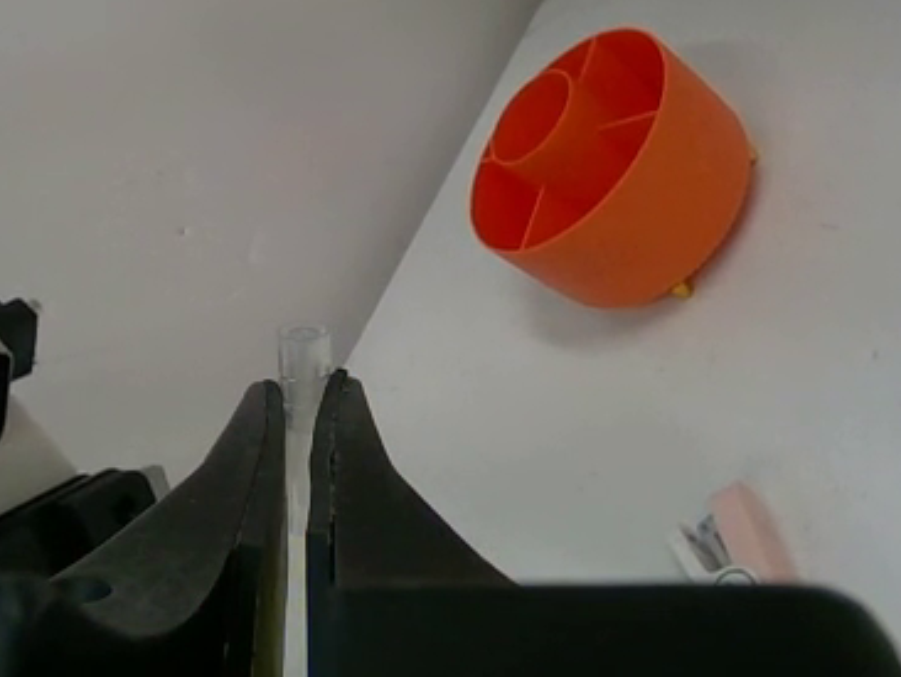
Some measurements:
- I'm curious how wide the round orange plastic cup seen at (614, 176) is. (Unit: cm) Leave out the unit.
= 14.3
